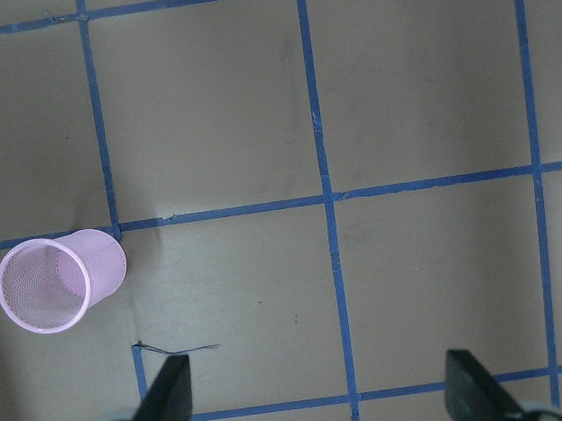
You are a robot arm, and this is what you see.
lens-to-cup at pixel (59, 279) distance (millimeters): 455
the spot at (89, 111) distance to camera (millimeters): 460
the spot at (138, 389) distance to camera (millimeters): 489
distance from the spot at (356, 186) to the cup at pixel (59, 279) (millimeters): 340
Euclidean distance the spot at (89, 111) to the spot at (327, 248) (millimeters): 303
